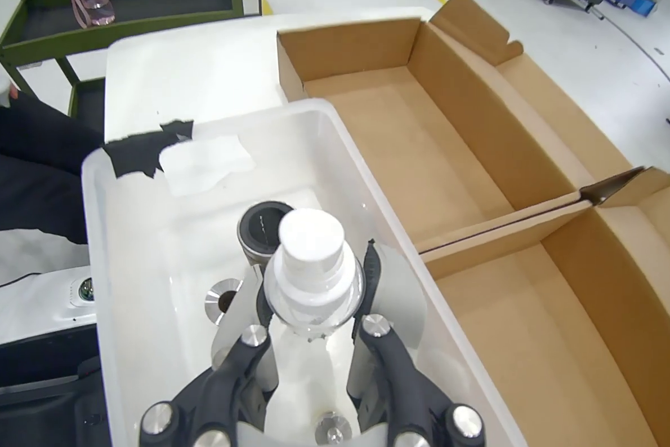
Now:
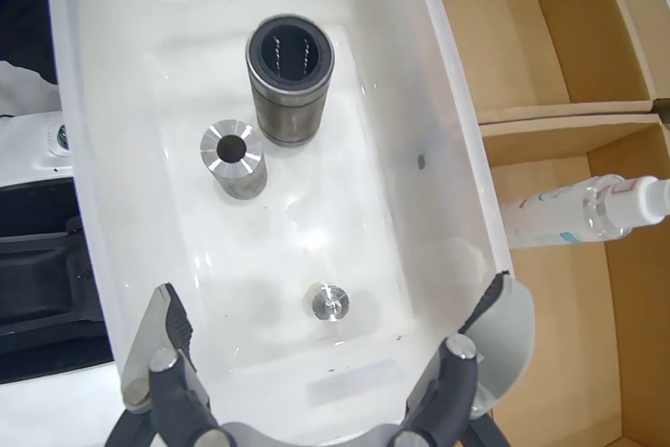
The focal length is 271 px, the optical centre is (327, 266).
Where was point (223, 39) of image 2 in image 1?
[220, 212]
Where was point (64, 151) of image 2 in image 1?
[84, 302]
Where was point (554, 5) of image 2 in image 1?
[476, 136]
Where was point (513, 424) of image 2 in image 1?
out of view
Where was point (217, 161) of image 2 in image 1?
[220, 316]
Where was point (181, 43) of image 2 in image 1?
[188, 218]
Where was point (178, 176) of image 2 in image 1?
[186, 325]
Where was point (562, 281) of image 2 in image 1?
[563, 363]
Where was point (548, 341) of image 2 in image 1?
[570, 430]
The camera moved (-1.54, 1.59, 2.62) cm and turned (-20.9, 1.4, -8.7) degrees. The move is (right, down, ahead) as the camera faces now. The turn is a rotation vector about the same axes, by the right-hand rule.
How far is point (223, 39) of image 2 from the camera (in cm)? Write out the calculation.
Same point in image 1: (220, 212)
Lens distortion: too large to triangulate
Depth ≈ 21.0 cm
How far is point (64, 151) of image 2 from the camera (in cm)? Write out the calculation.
Same point in image 1: (84, 302)
Lens distortion: too large to triangulate
Depth ≈ 38.9 cm
